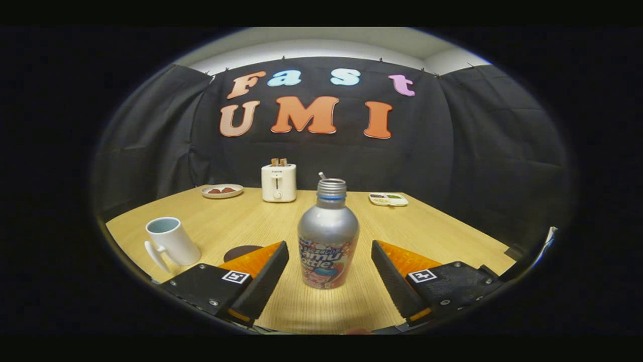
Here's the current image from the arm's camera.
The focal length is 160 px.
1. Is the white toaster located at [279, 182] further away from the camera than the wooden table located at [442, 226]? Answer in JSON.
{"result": true}
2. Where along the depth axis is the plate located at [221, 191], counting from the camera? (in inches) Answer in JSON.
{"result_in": 27.3}
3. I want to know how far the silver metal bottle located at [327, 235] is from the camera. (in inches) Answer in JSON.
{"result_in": 6.5}
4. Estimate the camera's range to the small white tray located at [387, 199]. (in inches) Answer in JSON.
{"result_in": 26.8}
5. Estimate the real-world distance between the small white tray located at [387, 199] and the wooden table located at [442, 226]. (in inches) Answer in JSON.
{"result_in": 12.1}
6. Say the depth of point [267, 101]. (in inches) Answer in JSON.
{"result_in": 34.6}
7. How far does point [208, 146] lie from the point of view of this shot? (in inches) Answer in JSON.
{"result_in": 37.1}
